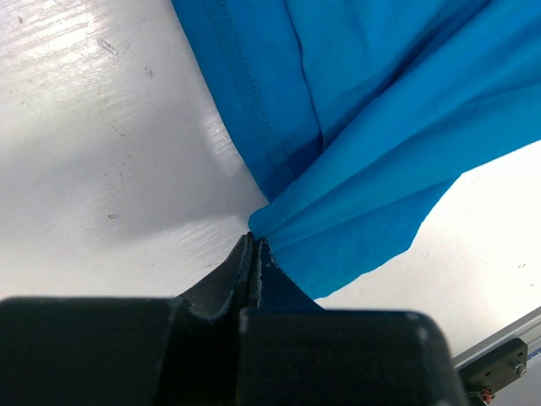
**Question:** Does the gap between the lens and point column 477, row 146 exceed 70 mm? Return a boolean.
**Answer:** true

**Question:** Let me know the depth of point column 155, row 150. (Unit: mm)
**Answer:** 144

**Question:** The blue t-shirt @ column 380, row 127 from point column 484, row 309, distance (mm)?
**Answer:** 245

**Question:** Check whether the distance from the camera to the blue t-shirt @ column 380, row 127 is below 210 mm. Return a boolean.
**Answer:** true

